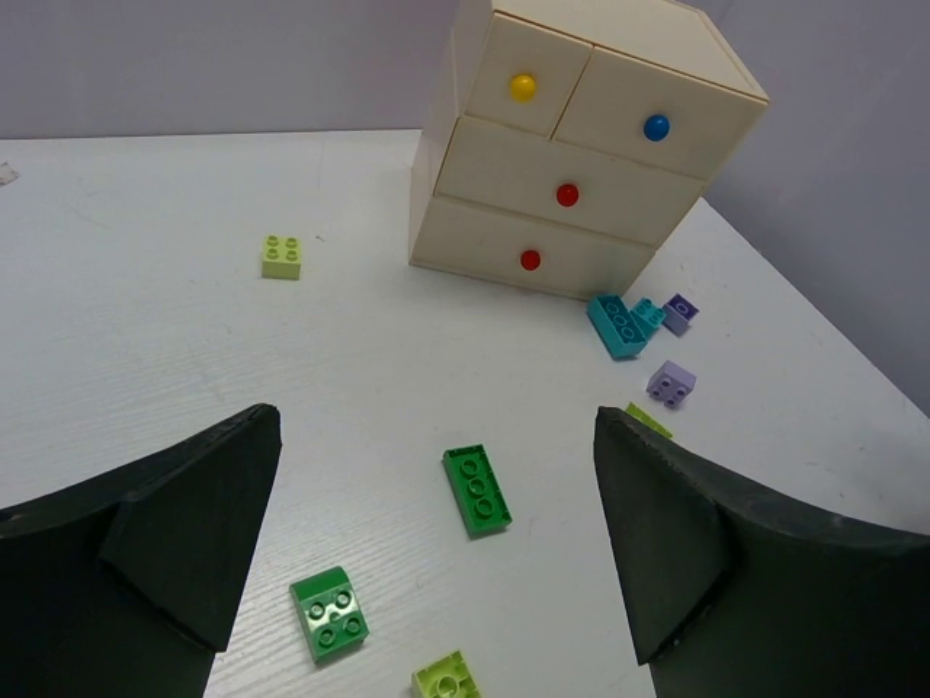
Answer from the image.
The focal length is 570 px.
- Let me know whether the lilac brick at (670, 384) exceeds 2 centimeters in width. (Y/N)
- Y.
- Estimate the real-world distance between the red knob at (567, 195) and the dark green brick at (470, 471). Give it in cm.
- Roughly 25 centimeters.
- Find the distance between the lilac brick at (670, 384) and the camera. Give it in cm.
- Roughly 53 centimeters.
